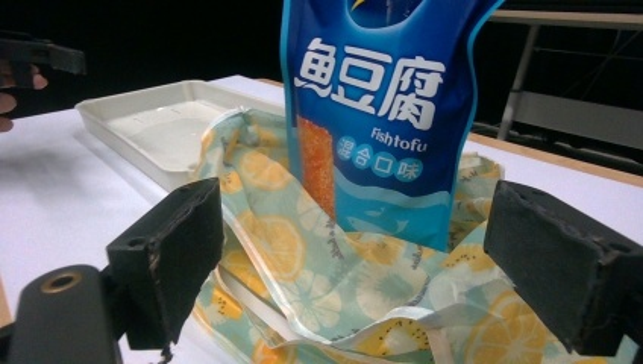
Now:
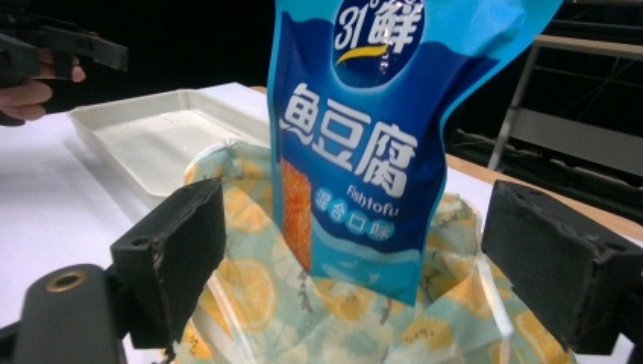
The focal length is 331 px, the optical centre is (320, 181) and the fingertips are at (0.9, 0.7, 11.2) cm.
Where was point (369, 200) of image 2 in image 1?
[395, 139]
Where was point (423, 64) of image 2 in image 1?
out of view
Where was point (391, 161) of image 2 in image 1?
[417, 93]
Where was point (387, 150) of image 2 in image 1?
[412, 83]
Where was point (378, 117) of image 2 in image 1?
[399, 54]
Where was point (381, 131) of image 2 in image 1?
[404, 66]
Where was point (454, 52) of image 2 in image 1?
out of view
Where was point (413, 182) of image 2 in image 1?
[441, 112]
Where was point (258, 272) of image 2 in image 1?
[283, 227]
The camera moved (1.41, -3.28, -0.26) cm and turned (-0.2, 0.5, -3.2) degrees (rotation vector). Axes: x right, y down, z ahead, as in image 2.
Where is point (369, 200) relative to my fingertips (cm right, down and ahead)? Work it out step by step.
Match in image 1: (395, 139)
Lens distortion: small
Corrected for the turn = (395, 139) rotated by (0.2, -0.5, 3.2) degrees = (394, 142)
Disparity in y = 142 - 200 = -58 px
Pixels from centre = 142 - 181 = -39 px
Depth = (focal length × move down - pixels from centre × move ahead) / disparity = (331 × (-3.28) - (-39) × (-0.26)) / (-58) = (-1085.68 - 10.14) / (-58) = -1095.82 / (-58) = 18.9 cm
Right of the camera = (x - centre x) × depth / focal length = (369 - 320) × 18.9 / 331 = 2.8 cm
Down from the camera = (y - centre y) × depth / focal length = (200 - 181) × 18.9 / 331 = 1.1 cm
Offset = (right, down, depth) - fingertips = (2.8, 1.1, 18.9) - (0.9, 0.7, 11.2) = (1.9, 0.4, 7.7) cm
Would the fingertips close on that exact spot? no
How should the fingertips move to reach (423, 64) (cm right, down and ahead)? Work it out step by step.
Match in image 1: out of view, so can't triangulate
Depth by eye ≈ 16.1 cm
Right of the camera = (x - centre x) × depth / focal length = (423 - 320) × 16.1 / 331 = 5.0 cm
Down from the camera = (y - centre y) × depth / focal length = (64 - 181) × 16.1 / 331 = -5.7 cm
Offset = (right, down, depth) - fingertips = (5.0, -5.7, 16.1) - (0.9, 0.7, 11.2) = (4.1, -6.4, 4.9) cm
Would the fingertips close on that exact spot? no
